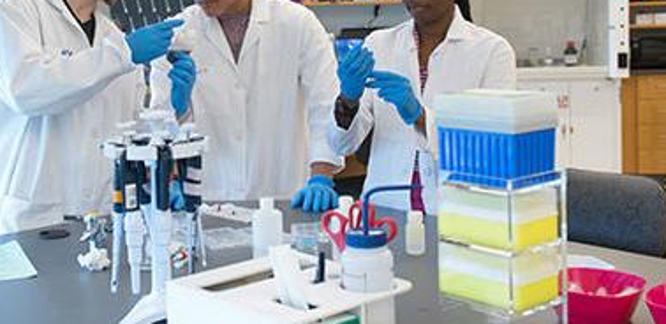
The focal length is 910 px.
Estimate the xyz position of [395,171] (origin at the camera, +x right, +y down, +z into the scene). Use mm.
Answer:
(165, 25, 2479)

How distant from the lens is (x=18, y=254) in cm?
188

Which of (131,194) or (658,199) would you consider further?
(658,199)

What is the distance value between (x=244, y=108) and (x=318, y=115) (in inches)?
9.0

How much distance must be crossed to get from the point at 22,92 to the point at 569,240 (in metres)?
1.39

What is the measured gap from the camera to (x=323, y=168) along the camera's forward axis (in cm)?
259

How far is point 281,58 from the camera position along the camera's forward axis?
2.82 meters

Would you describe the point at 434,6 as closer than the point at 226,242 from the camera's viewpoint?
No

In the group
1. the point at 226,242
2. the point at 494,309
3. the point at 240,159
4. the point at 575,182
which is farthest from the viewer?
the point at 240,159

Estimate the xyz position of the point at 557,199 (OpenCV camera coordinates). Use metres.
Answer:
(0.28, 0.05, 1.18)

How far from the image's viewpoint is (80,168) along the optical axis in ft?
7.99

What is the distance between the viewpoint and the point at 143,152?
1.54m

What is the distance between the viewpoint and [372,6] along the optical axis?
7547 millimetres

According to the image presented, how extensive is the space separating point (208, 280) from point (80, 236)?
2.60 ft

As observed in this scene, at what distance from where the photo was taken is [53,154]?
2416 millimetres

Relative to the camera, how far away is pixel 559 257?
1.19m

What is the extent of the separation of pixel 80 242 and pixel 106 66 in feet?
1.68

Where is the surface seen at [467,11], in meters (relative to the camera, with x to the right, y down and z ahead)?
(0.40, -0.46, 2.79)

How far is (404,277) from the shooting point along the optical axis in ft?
5.59

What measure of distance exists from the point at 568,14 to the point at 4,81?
5883 mm

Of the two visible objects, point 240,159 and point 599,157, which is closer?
point 240,159

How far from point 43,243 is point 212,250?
40 centimetres

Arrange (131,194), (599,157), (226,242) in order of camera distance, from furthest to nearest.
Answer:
(599,157), (226,242), (131,194)
